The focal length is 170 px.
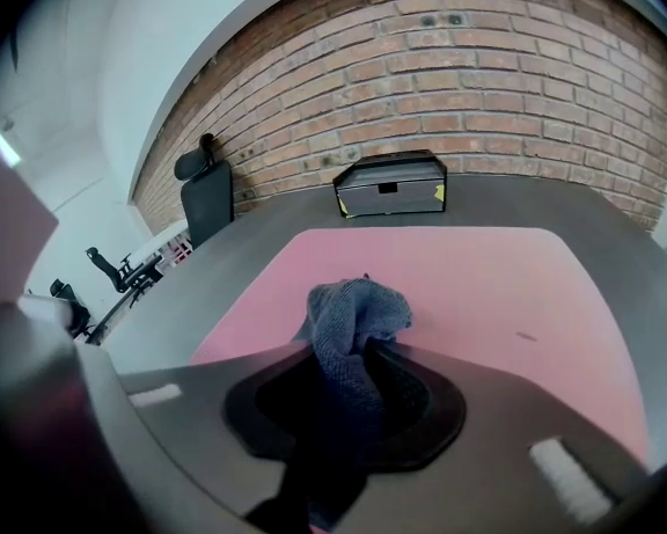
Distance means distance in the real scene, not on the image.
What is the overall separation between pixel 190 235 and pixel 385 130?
112.5cm

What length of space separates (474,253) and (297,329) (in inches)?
8.80

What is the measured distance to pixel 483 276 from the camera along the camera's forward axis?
0.492 ft

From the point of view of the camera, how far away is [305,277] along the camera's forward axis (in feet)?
0.77

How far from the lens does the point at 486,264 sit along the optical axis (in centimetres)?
15.8

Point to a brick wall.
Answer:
[463,67]

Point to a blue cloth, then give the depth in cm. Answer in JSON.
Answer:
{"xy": [351, 317], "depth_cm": 10.2}

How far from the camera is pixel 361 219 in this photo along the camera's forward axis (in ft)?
1.05

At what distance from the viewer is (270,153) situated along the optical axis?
0.60m

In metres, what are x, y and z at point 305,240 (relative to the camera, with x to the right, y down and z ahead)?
(-0.051, -0.048, 0.311)

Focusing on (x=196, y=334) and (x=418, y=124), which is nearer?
(x=196, y=334)

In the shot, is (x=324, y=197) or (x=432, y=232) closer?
(x=432, y=232)

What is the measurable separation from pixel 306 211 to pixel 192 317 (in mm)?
340

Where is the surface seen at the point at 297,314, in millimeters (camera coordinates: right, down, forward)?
(-40, 52, 189)

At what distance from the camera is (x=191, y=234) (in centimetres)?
86.7

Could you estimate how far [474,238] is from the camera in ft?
0.64

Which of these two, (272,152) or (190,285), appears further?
(272,152)

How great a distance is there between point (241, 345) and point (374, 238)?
8.88 inches

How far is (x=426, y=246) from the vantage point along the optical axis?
0.696 ft
